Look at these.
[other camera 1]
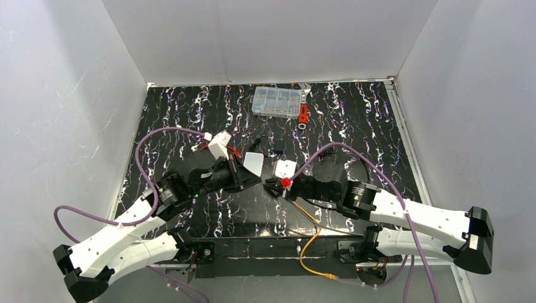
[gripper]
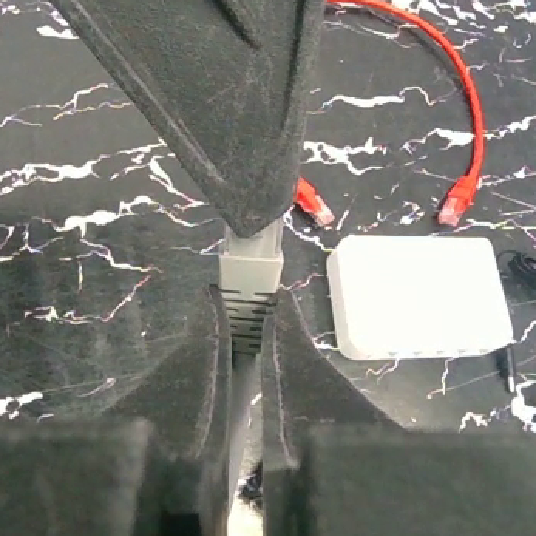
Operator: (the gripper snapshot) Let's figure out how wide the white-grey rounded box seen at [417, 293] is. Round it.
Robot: 7 centimeters.
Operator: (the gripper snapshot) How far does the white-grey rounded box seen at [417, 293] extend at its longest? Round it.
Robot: 11 centimeters.
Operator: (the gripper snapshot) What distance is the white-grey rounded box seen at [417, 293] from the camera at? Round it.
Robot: 39 centimeters.
